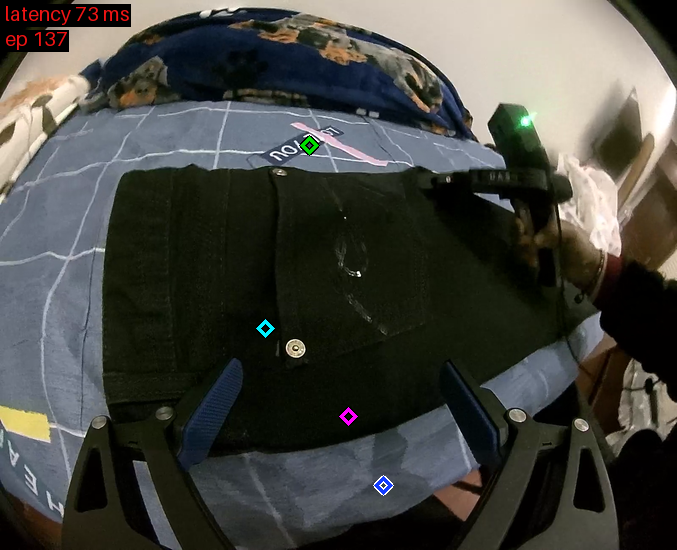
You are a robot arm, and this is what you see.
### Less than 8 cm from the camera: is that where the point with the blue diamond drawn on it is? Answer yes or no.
no

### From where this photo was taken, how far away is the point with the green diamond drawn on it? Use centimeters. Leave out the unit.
27.1

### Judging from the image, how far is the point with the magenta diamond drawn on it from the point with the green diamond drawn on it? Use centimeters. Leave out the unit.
27.8

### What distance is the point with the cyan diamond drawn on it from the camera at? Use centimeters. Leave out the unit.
13.1

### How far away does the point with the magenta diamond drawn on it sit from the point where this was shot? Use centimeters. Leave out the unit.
12.3

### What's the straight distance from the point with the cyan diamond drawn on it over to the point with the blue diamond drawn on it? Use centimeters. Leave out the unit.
10.9

